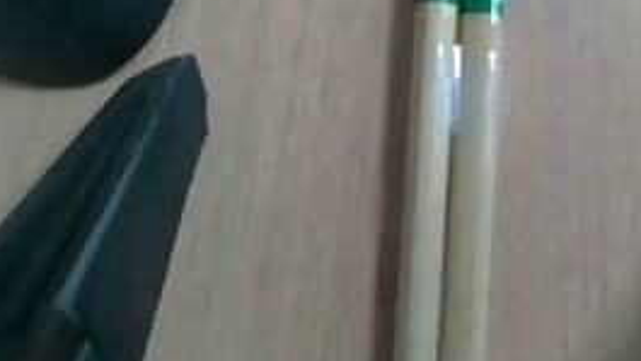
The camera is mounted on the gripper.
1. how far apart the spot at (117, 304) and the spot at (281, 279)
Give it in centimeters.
approximately 3.4 centimeters
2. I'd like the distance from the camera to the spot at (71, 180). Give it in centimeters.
approximately 10.0 centimeters
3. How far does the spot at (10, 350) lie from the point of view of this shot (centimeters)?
approximately 8.0 centimeters
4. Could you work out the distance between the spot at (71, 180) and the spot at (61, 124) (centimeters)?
approximately 3.1 centimeters
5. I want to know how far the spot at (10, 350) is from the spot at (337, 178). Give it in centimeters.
approximately 5.7 centimeters
